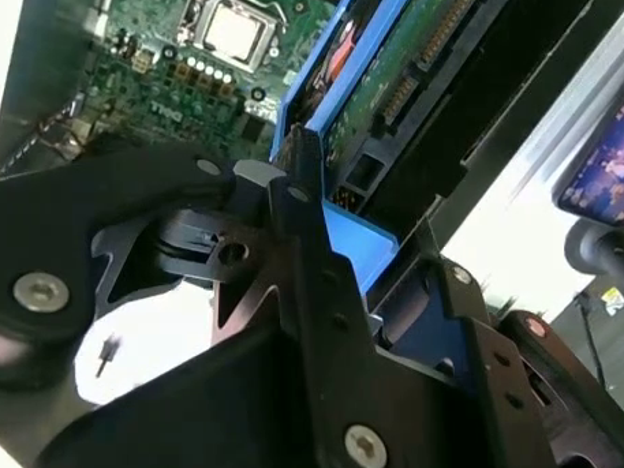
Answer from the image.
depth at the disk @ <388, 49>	138 mm
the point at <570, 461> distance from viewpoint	101 mm
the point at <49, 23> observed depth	308 mm
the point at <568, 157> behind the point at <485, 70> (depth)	361 mm
